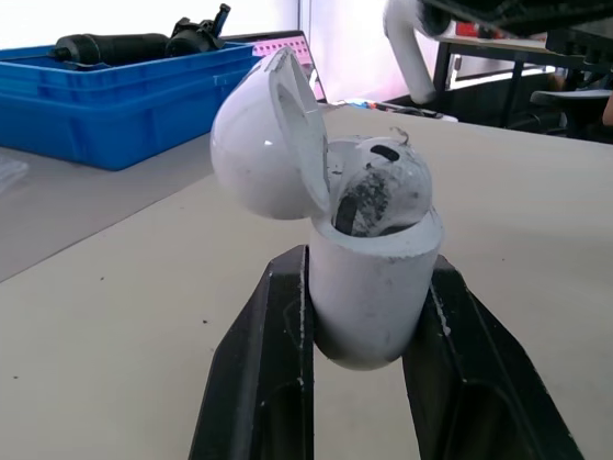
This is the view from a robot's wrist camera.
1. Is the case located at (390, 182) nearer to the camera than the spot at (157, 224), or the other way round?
the case located at (390, 182)
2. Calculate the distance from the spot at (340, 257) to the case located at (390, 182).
about 0.5 in
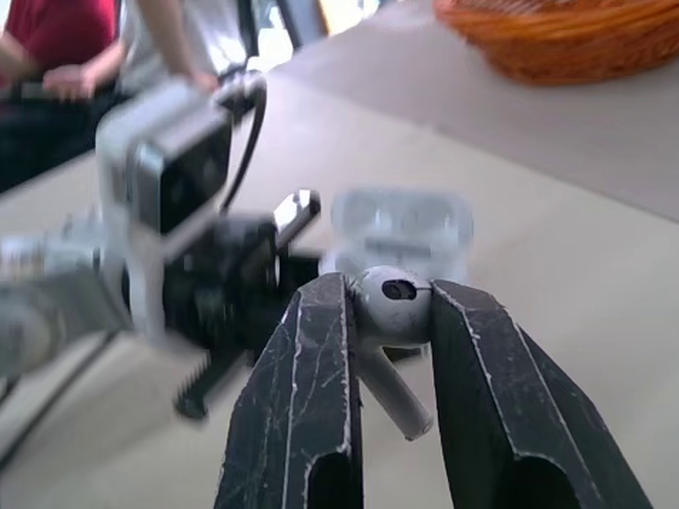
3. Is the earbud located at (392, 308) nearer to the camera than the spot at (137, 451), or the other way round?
the earbud located at (392, 308)
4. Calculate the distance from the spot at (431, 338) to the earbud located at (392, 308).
about 0.3 in
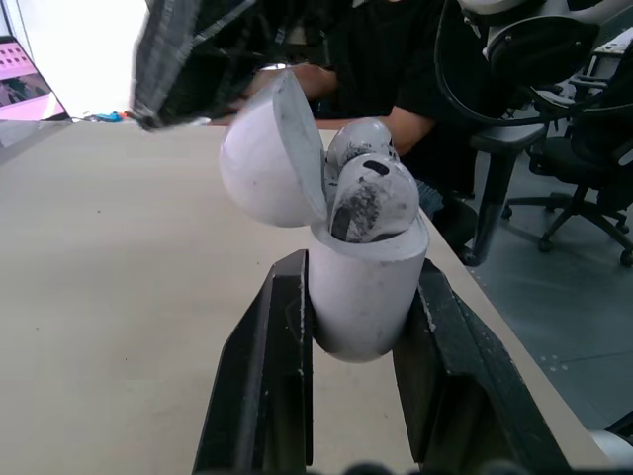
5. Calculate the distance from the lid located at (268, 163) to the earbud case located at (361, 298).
about 1.0 in
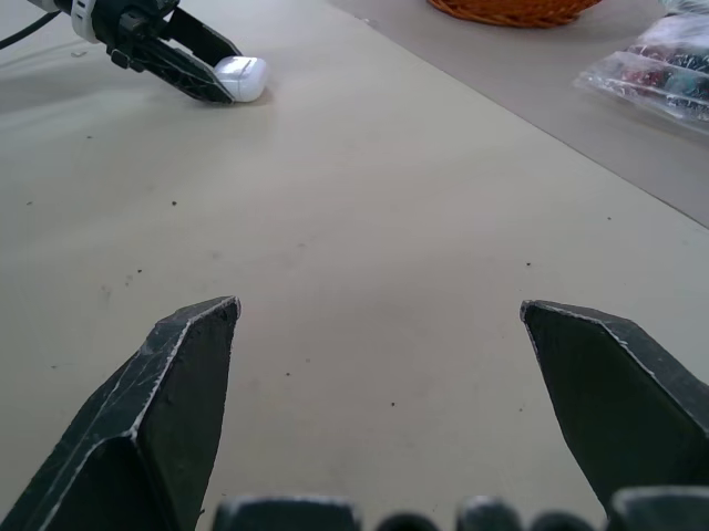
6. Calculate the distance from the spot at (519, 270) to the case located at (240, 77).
about 10.0 in
